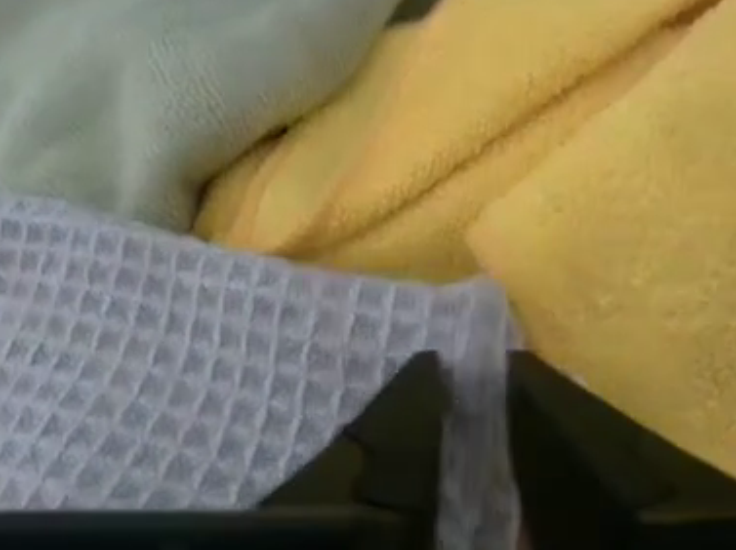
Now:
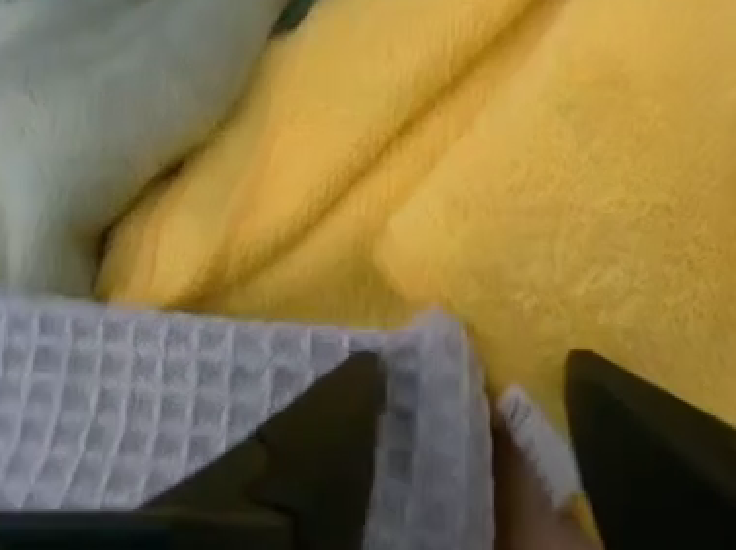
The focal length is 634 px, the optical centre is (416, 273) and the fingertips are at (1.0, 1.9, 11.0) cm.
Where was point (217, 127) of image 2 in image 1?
[321, 104]
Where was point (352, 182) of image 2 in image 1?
[453, 170]
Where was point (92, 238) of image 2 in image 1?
[196, 185]
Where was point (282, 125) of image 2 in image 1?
[395, 107]
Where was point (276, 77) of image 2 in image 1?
[395, 62]
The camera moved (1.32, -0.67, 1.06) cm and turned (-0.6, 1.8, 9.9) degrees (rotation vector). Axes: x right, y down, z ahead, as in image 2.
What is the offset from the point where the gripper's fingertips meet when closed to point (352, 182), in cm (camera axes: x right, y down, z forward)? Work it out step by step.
Same point in image 1: (453, 170)
Lens distortion: small
Without the rotation = (453, 170) rotated by (0.6, -1.8, -9.9) degrees = (414, 160)
Disparity in x = 414 - 352 = 62 px
Pixels from centre = 414 - 416 = -2 px
Depth = (focal length * move right - pixels from centre * move ahead) / disparity = (634 * 1.32 - (-2) * 1.06) / 62 = (836.88 - (-2.12)) / 62 = 839 / 62 = 13.5 cm
Right of the camera = (x - centre x) * depth / focal length = (352 - 416) * 13.5 / 634 = -1.4 cm
Down from the camera = (y - centre y) * depth / focal length = (182 - 273) * 13.5 / 634 = -1.9 cm
From the fingertips = (right, down, depth) - fingertips = (-1.4, -1.9, 13.5) - (1.0, 1.9, 11.0) = (-2.4, -3.8, 2.5) cm
Between the fingers? no
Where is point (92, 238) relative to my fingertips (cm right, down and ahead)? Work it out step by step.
Same point in image 1: (196, 185)
Lens distortion: small
Without the rotation = (196, 185) rotated by (0.6, -1.8, -9.9) degrees = (161, 219)
Disparity in x = 161 - 92 = 69 px
Pixels from centre = 161 - 416 = -255 px
Depth = (focal length * move right - pixels from centre * move ahead) / disparity = (634 * 1.32 - (-255) * 1.06) / 69 = (836.88 - (-270.3)) / 69 = 1107.18 / 69 = 16.0 cm
Right of the camera = (x - centre x) * depth / focal length = (92 - 416) * 16.0 / 634 = -8.2 cm
Down from the camera = (y - centre y) * depth / focal length = (238 - 273) * 16.0 / 634 = -0.9 cm
From the fingertips = (right, down, depth) - fingertips = (-8.2, -0.9, 16.0) - (1.0, 1.9, 11.0) = (-9.2, -2.8, 5.0) cm
Between the fingers? no
